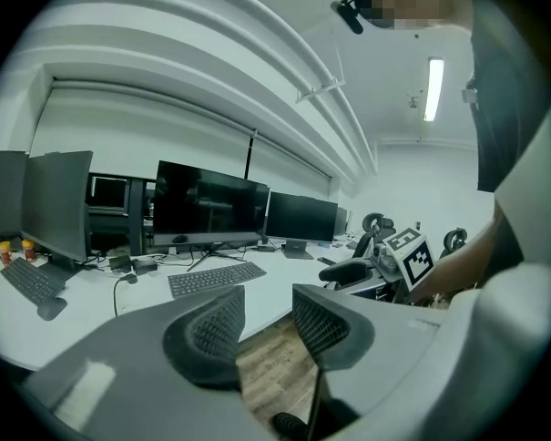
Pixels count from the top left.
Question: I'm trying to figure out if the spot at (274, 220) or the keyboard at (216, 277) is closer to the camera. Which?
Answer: The keyboard at (216, 277).

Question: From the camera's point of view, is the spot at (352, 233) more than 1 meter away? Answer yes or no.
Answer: Yes.

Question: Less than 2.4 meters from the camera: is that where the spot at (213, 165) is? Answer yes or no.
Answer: Yes.

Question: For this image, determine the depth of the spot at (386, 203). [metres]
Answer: 2.48 meters.

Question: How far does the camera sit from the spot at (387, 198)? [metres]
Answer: 2.47 meters.

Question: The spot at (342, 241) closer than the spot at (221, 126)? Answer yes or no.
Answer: No.

